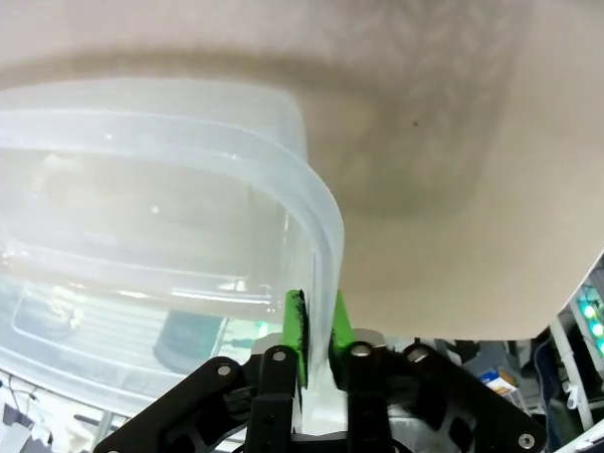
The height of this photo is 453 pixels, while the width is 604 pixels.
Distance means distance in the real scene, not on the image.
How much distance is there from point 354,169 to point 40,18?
0.21 m

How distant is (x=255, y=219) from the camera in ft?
0.67

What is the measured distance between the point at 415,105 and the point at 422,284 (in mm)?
129

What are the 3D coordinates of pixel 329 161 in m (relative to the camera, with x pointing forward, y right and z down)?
(0.192, 0.015, -0.035)

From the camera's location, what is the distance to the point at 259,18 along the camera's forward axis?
0.487 ft

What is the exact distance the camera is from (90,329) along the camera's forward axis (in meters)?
0.24

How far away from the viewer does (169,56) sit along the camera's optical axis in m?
0.16

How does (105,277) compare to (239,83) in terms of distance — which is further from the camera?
(105,277)

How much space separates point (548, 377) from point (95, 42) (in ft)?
6.33

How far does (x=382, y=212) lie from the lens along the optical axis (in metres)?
0.21

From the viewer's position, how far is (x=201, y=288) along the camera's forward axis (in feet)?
0.78

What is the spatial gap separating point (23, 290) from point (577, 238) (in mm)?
444

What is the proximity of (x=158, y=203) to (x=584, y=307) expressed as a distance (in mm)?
1722

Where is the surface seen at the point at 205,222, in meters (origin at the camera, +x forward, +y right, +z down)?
(0.207, -0.057, -0.002)

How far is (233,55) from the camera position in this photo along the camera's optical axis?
16.1 cm

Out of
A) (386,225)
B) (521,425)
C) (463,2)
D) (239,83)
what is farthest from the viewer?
(386,225)

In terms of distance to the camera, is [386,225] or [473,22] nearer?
[473,22]

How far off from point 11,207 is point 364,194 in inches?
10.01

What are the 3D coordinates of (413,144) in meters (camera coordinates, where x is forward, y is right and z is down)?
(0.181, 0.058, -0.043)

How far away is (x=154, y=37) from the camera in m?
0.16

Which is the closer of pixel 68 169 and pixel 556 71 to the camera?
pixel 556 71

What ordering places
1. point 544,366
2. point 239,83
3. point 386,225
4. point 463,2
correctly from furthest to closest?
point 544,366 > point 386,225 > point 239,83 > point 463,2

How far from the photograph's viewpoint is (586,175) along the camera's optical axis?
177mm
